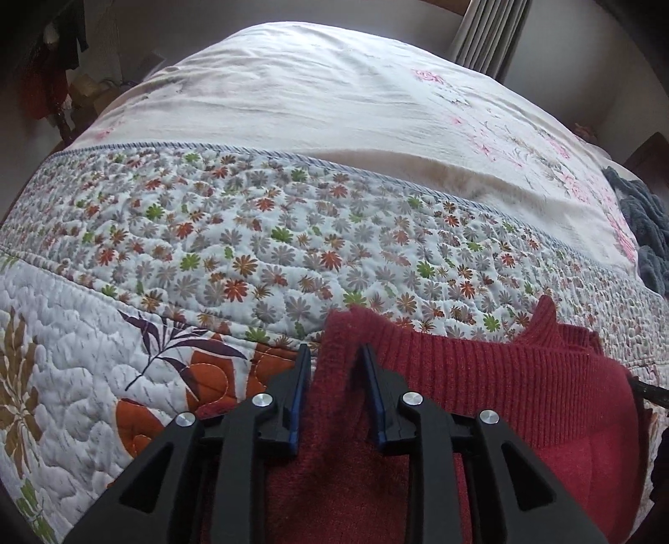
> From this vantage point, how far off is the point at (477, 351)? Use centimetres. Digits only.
12.6
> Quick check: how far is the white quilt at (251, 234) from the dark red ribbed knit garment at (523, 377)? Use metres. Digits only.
0.189
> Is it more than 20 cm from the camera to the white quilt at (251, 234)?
nope
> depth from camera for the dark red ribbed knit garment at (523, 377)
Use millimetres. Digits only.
116
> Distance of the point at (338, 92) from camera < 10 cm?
nope
